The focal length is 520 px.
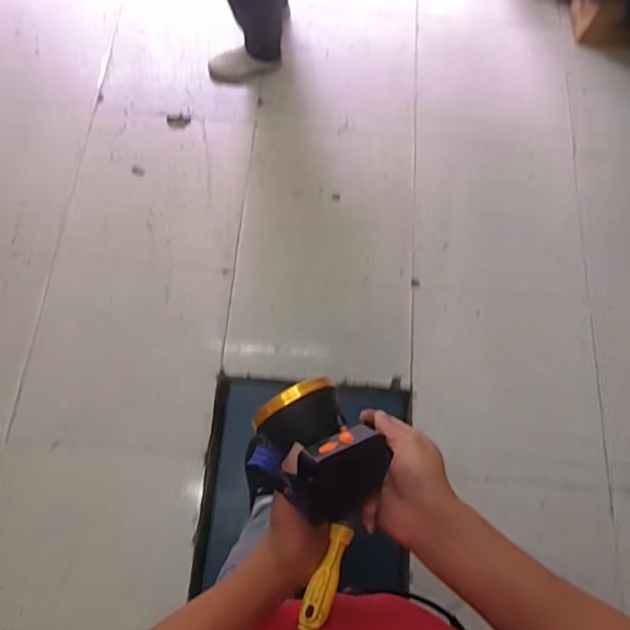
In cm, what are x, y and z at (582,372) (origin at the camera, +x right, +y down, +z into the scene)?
(91.5, 19.6, 176.7)

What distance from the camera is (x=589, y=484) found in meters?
1.685

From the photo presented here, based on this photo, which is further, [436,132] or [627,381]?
[436,132]

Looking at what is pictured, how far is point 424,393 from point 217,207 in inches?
38.88

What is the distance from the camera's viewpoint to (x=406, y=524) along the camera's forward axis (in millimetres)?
454

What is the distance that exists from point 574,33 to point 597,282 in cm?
115.5

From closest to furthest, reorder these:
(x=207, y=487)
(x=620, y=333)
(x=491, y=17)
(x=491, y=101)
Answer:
1. (x=207, y=487)
2. (x=620, y=333)
3. (x=491, y=101)
4. (x=491, y=17)

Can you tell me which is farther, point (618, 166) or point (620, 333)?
point (618, 166)

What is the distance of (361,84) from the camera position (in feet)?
6.727

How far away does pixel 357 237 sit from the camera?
1.828 m

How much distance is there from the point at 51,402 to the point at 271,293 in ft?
2.672

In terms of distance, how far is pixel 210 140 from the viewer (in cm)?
200.5

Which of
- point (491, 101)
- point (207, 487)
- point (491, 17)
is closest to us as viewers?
point (207, 487)

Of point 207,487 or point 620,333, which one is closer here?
point 207,487

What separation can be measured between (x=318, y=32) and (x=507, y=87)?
0.819 meters

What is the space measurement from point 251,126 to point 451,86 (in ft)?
2.762

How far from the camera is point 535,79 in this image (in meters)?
2.107

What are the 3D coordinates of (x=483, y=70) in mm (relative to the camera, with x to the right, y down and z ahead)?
(702, -1017, 2145)

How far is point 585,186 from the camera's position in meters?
2.103

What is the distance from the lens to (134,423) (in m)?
1.699

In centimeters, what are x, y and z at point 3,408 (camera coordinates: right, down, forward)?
(-102.8, 31.0, 170.3)

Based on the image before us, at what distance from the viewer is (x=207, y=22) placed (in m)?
2.151

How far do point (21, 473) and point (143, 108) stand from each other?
55.81 inches
